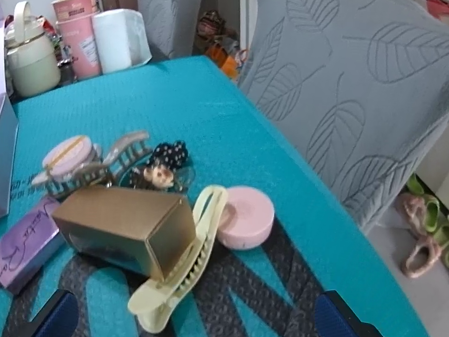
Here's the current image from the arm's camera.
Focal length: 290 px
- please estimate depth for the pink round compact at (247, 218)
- 20.9 centimeters
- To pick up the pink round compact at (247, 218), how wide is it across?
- 3.7 centimeters
